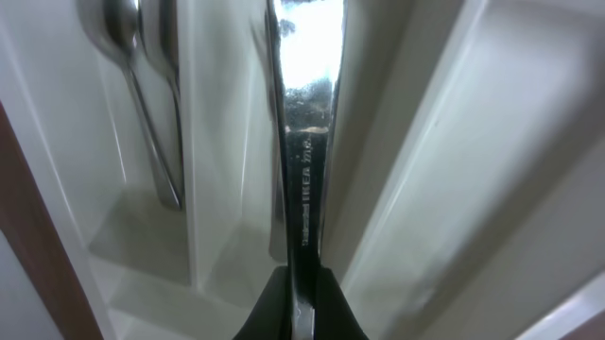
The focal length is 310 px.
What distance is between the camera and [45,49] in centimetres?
17.3

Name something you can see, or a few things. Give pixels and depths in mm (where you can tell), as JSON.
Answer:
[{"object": "spoons", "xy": [128, 57], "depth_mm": 186}, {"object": "fork", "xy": [304, 94]}]

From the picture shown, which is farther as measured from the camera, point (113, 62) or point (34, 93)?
point (113, 62)

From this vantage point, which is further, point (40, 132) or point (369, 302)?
point (369, 302)

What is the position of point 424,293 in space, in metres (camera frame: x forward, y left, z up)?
(0.240, -0.099, -0.098)

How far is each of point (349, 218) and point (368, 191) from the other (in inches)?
1.24

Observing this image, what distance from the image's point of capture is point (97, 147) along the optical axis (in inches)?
8.91

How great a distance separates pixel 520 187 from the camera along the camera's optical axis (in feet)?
0.565

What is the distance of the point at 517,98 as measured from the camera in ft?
0.487

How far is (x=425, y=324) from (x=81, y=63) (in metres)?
0.323

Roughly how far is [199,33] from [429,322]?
27.1 cm

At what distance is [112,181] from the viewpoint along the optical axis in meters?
0.250

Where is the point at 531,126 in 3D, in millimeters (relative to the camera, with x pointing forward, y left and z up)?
(153, -117, 22)

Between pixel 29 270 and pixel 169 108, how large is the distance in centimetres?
41.1

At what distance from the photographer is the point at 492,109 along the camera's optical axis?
154mm

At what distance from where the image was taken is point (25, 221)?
353mm

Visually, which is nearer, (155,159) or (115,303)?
(155,159)

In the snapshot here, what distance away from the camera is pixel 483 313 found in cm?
20.2
